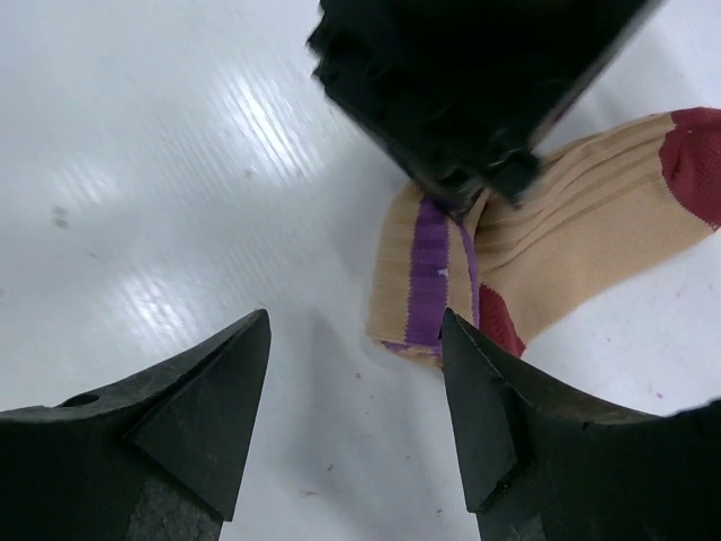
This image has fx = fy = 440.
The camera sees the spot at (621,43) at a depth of 3.9 inches.
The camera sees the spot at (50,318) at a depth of 7.4 inches.
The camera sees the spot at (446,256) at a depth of 6.9 inches.
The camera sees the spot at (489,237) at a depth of 8.2 inches.
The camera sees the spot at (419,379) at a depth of 8.3 inches.
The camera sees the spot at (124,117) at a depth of 7.9 inches.
